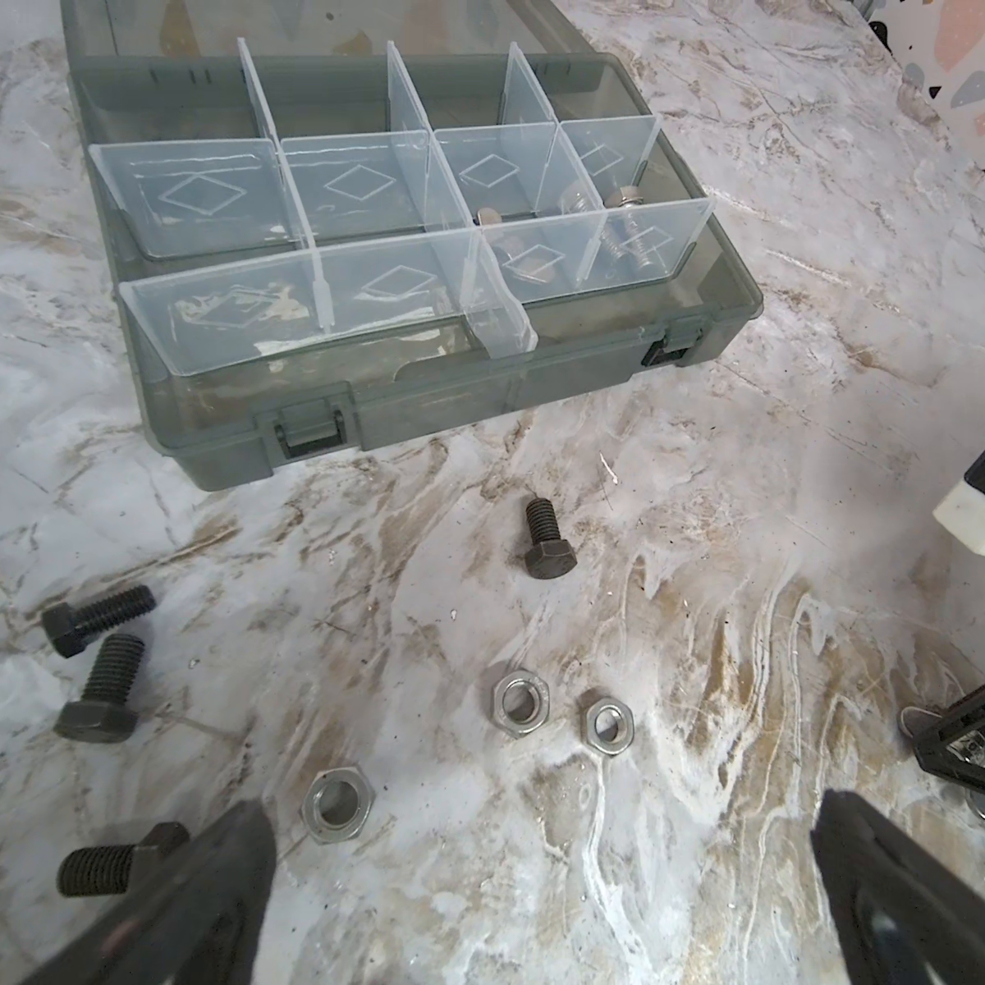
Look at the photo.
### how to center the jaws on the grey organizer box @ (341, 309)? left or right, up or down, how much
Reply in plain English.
Move the gripper 10 centimeters to the left and 5 centimeters up.

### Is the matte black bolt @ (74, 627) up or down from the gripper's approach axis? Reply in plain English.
For pointing at the matte black bolt @ (74, 627), the required vertical shift in the tool frame is down.

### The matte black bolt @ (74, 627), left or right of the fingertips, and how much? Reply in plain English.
It comes to 17 centimeters to the left.

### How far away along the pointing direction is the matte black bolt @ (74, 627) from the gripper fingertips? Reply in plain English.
Around 10 centimeters forward.

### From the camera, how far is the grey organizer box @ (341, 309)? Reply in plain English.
Somewhere near 27 centimeters.

